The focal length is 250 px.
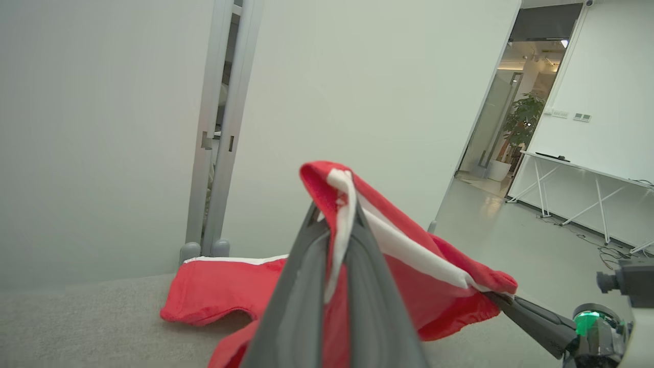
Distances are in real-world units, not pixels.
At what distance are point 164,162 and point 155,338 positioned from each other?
0.359 m

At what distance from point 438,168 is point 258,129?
30.21 inches

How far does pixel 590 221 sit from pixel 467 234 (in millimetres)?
1886

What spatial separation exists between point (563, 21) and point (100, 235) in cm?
445.6

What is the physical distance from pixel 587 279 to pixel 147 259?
251.2cm

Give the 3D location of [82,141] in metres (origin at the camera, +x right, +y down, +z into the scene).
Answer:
(-0.418, -0.058, 0.407)

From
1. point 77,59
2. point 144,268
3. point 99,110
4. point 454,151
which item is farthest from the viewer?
point 454,151

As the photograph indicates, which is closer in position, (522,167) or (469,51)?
(469,51)

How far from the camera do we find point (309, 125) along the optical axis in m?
0.642

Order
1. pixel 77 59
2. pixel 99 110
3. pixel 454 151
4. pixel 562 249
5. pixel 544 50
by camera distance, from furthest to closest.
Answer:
pixel 544 50 → pixel 562 249 → pixel 454 151 → pixel 99 110 → pixel 77 59

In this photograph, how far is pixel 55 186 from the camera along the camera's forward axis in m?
0.406

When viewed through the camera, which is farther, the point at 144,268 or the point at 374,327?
the point at 144,268

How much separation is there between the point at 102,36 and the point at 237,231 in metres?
0.467

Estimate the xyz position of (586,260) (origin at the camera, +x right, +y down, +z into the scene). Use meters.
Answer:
(2.112, 0.691, 1.932)

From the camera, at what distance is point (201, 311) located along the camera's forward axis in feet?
0.808

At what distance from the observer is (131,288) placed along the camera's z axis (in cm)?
28.3

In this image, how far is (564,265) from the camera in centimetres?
178.6

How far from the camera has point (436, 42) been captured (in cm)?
77.2

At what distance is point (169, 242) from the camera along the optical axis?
550mm

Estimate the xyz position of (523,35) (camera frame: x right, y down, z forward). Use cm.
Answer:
(259.8, -186.5, 318.4)

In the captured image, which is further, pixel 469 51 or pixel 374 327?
pixel 469 51

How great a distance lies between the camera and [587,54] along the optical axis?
2609 millimetres

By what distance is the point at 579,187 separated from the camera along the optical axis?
267.9cm
